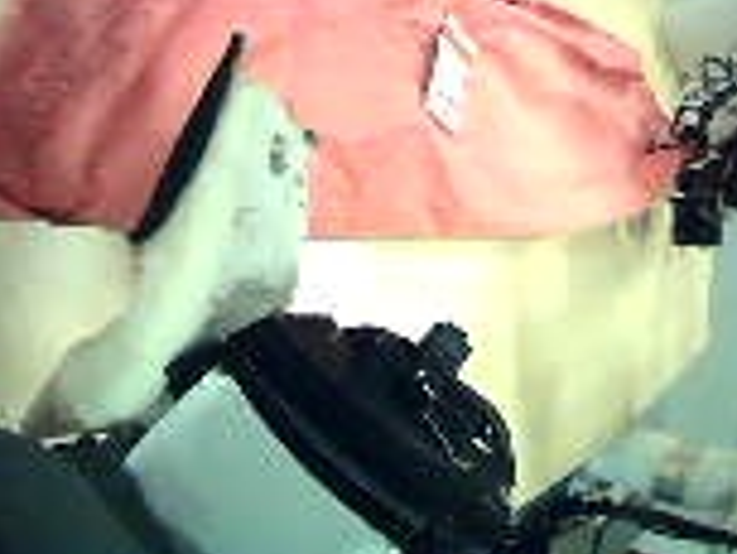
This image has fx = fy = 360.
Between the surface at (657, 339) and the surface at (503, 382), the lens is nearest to the surface at (503, 382).
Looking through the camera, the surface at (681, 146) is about 29.7cm away.
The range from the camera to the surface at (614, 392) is 42.9cm.
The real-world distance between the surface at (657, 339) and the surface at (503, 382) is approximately 33.0cm.
